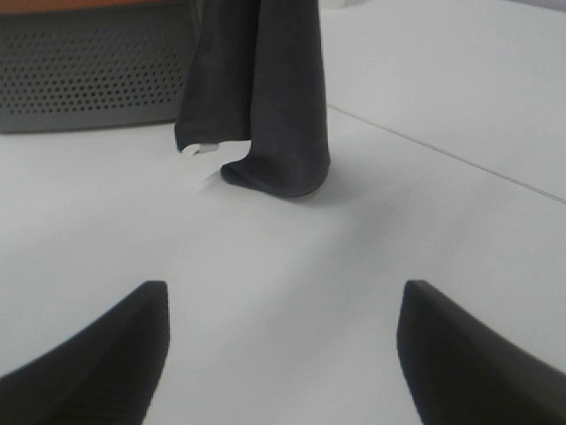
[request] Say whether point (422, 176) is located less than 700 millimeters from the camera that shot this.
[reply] yes
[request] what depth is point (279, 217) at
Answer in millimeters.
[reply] The camera is separated from point (279, 217) by 390 millimeters.
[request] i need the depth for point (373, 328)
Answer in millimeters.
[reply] Relative to the camera, point (373, 328) sits at a depth of 323 millimeters.
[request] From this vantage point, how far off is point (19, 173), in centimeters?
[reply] Looking through the camera, point (19, 173) is about 42.0 centimeters away.
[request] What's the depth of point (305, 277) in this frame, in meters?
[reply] From the viewpoint of this photo, point (305, 277) is 0.351 meters away.
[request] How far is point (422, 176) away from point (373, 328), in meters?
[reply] The vector from point (422, 176) to point (373, 328) has a length of 0.166 meters.
